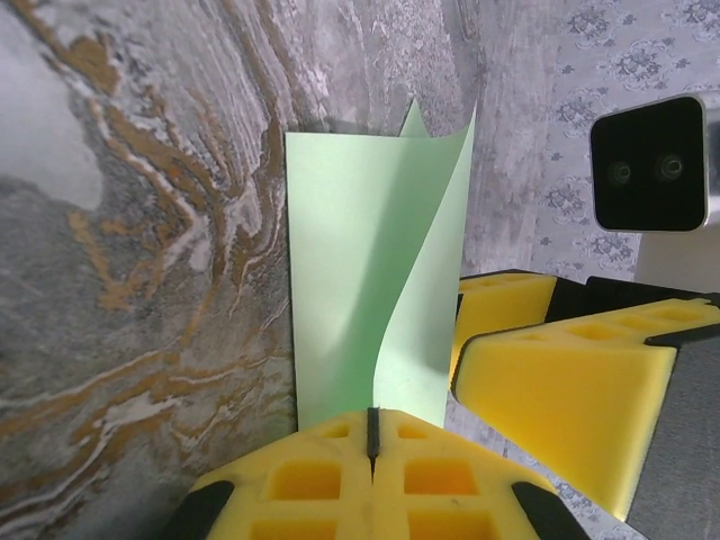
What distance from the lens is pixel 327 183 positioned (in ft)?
0.290

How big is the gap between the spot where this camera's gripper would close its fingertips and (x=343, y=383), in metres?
0.014

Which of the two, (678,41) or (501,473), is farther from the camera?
(678,41)

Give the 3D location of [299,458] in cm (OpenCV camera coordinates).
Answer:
(-1.0, 2.9, 6.9)

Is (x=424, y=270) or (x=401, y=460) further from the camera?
(x=424, y=270)

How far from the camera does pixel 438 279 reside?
0.120m

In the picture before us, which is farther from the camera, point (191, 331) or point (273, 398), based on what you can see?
point (273, 398)

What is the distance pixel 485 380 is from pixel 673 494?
0.042 m

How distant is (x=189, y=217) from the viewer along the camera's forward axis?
0.060 m

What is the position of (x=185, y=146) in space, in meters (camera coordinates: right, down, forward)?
(-0.024, -0.016, 0.058)

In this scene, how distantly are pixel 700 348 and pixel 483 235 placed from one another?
0.571 ft

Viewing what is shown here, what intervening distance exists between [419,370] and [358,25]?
3.39 inches

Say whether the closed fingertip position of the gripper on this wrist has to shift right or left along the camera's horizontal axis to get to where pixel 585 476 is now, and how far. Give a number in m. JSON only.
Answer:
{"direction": "right", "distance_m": 0.042}

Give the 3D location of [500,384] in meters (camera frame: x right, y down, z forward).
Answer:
(0.029, 0.025, 0.095)

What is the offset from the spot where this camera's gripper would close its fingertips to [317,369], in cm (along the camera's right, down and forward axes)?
(-1.1, -1.4, 0.1)

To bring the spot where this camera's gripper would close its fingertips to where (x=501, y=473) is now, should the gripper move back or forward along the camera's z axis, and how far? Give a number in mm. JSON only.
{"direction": "back", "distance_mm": 29}

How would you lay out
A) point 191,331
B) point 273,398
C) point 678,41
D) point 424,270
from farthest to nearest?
1. point 678,41
2. point 424,270
3. point 273,398
4. point 191,331

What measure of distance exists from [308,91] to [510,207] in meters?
0.285

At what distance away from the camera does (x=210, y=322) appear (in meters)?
0.067

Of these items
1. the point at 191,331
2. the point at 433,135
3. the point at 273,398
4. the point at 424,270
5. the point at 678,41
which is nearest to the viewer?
the point at 191,331

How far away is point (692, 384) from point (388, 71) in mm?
97

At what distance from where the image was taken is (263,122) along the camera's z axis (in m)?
0.071

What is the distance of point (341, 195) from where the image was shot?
0.092 metres

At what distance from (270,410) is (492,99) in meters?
0.204

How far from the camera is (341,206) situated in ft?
0.304

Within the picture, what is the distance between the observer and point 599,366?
0.282ft

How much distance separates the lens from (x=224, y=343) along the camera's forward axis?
2.75 inches
